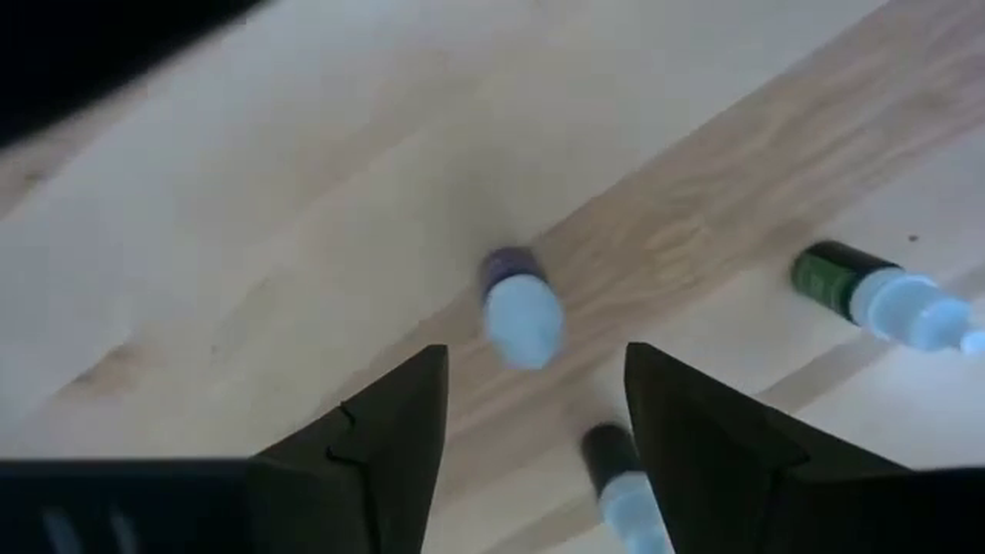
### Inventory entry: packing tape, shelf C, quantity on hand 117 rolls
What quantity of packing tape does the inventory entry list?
117 rolls

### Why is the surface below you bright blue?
The surface isn't bright blue; it is pale with brown, wood-like streaks.

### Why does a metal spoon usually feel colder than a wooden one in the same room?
Metal conducts heat away from your hand faster than wood does.

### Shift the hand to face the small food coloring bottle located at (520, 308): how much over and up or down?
Depth aside, aligning with the small food coloring bottle located at (520, 308) needs a move of 4 mm to the left and 11 mm up.

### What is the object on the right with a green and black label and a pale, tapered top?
a small bottle

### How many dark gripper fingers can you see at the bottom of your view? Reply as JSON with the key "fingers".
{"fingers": 2}

